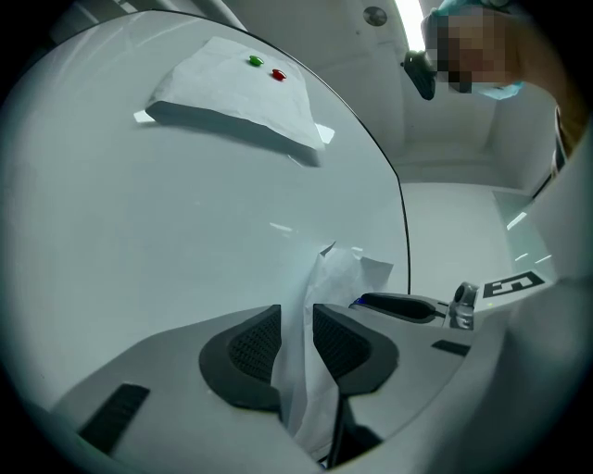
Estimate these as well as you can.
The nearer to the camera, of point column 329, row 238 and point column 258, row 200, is point column 258, row 200.
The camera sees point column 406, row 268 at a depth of 35.8 centimeters.
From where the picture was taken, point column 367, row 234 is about 21.6 centimeters away.
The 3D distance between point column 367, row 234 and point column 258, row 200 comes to 18.2 centimeters.
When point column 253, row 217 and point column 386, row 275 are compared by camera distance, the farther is point column 386, row 275.
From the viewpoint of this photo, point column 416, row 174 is 139.2 centimeters away.
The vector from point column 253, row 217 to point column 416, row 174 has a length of 217.1 centimeters.
